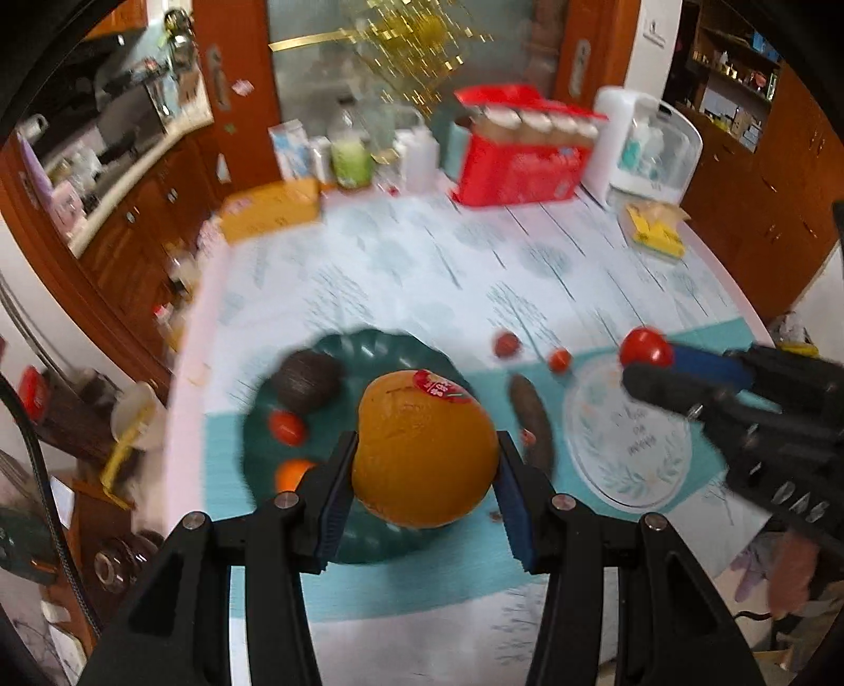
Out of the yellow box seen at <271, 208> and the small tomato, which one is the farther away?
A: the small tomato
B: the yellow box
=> B
